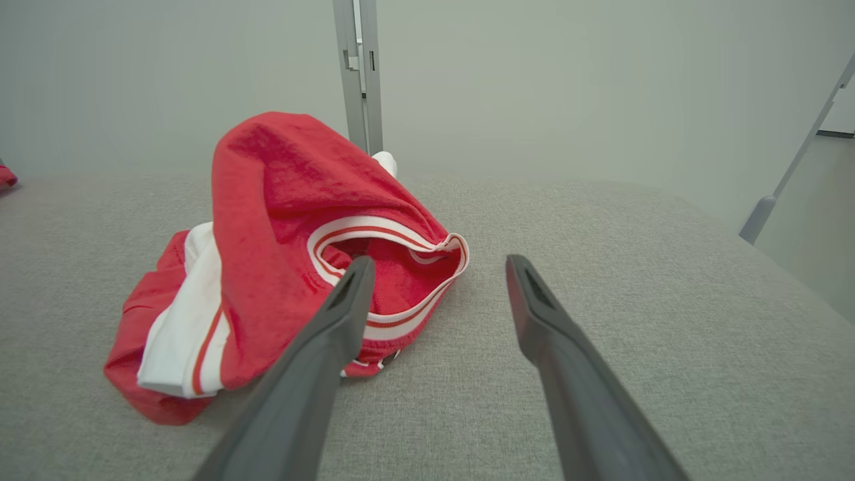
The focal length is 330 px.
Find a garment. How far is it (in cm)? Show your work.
Position in the image: (312, 208)
Edges: (189, 420), (374, 160)
Span in pixels = sqrt((374 - 189)^2 + (420 - 160)^2) = 319 px
Real span ≈ 18.9 cm
Distance = focal length * real span / span in pixels = 330 * 18.9 / 319 = 19.6 cm
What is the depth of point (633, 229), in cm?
35.7
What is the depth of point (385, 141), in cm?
75.3
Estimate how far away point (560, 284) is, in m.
0.272
